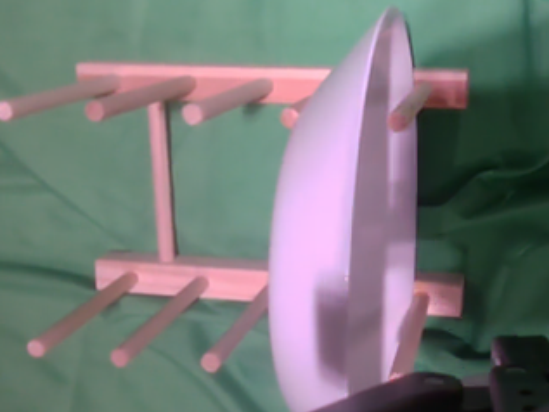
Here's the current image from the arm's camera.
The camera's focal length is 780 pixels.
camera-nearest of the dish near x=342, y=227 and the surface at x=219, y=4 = The dish near x=342, y=227.
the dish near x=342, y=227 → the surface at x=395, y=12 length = 122 millimeters.
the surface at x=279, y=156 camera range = 440 millimeters.
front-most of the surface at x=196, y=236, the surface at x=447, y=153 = The surface at x=447, y=153.
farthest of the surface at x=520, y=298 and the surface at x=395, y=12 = The surface at x=520, y=298.
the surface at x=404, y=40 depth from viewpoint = 343 millimeters.
